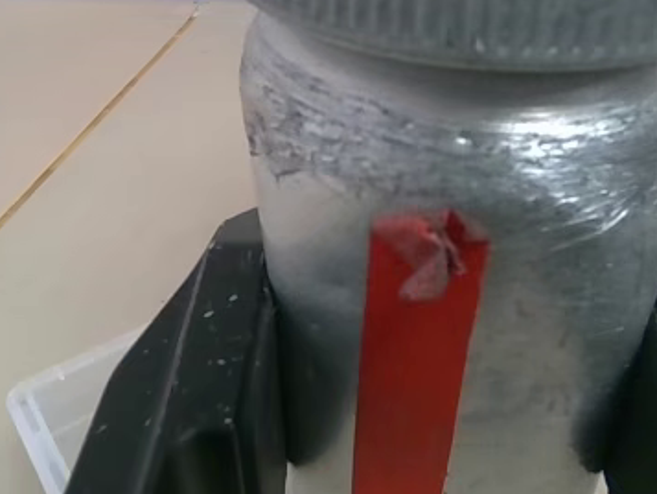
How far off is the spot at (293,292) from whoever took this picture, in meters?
0.069 meters
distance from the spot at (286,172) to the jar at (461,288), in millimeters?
18 millimeters
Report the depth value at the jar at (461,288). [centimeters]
5.9 centimeters
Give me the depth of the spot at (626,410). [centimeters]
7.5 centimeters
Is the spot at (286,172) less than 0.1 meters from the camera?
yes
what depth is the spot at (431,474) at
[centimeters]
7.1 centimeters
